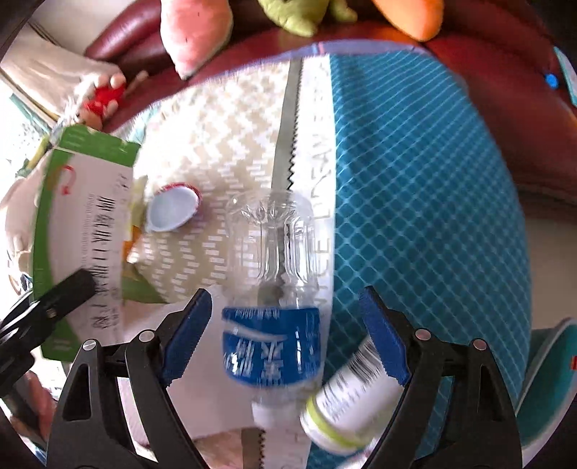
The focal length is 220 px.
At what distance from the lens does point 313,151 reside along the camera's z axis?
0.207m

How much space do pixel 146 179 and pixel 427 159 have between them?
1.020 ft

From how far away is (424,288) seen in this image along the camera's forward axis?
5.50 inches

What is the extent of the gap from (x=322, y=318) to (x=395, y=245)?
0.079 metres

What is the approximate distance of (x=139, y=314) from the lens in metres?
0.203

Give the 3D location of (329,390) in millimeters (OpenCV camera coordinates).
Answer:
(27, 96, 108)

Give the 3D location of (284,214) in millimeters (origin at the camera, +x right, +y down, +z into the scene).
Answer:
(-1, -15, 190)

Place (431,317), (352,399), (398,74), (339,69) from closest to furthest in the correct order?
1. (352,399)
2. (431,317)
3. (398,74)
4. (339,69)

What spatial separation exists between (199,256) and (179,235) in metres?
0.040

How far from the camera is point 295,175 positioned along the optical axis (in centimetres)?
20.5

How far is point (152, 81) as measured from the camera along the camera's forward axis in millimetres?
642

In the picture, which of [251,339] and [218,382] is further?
[218,382]

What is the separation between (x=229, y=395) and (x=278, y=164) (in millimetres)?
227

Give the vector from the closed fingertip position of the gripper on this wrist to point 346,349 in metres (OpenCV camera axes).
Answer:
(0.044, 0.050, 0.014)

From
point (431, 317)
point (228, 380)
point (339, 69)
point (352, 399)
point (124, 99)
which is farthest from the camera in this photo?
point (124, 99)

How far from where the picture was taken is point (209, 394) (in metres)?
0.160

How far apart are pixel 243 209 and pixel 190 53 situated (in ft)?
2.171

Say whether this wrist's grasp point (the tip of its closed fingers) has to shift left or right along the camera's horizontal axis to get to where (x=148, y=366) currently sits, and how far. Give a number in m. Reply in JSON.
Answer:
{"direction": "left", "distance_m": 0.045}

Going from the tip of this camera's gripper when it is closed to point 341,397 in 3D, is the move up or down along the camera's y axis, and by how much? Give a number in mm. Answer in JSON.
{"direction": "down", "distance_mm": 58}

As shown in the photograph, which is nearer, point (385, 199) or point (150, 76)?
point (385, 199)

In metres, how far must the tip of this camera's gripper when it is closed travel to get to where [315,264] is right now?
0.049

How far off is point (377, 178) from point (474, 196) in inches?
3.82

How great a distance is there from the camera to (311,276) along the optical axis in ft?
0.555

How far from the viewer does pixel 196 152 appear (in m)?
0.261

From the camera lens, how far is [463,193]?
148 millimetres

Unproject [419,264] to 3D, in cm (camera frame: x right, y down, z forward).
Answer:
(10.2, 2.5, 14.5)

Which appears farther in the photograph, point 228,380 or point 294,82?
point 294,82
